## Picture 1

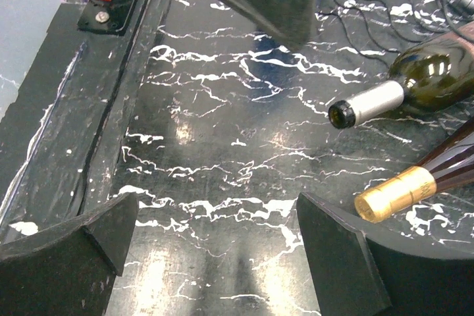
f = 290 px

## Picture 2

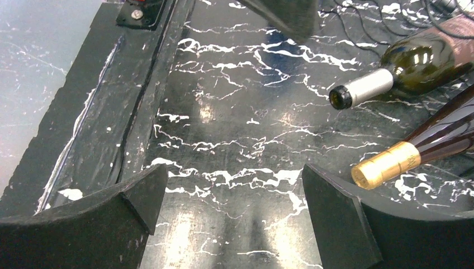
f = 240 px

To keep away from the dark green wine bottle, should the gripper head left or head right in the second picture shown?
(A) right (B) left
(B) left
